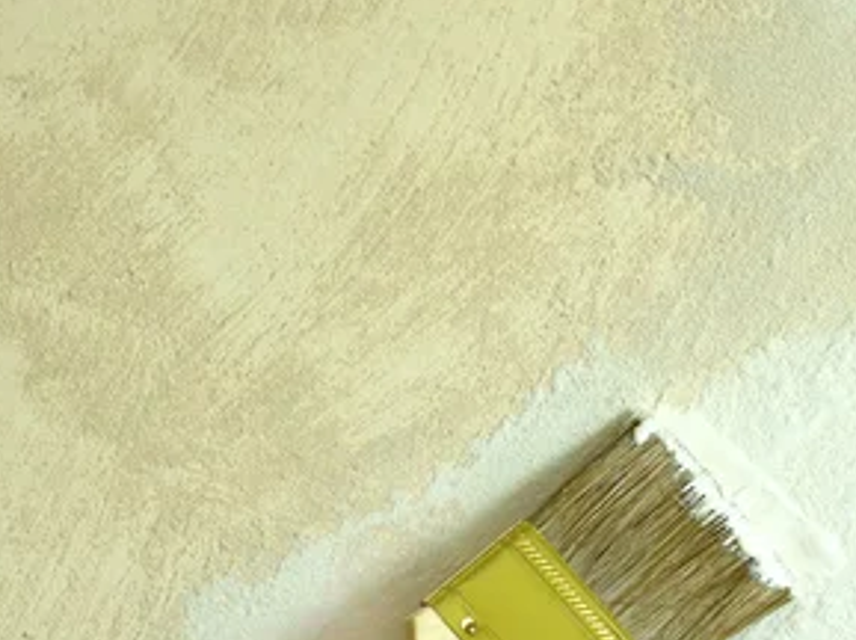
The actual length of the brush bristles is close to six centimetres.
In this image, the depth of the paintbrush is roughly sixty-eight centimetres.
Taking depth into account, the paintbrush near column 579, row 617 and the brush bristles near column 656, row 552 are three centimetres apart.
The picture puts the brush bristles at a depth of sixty-eight centimetres.
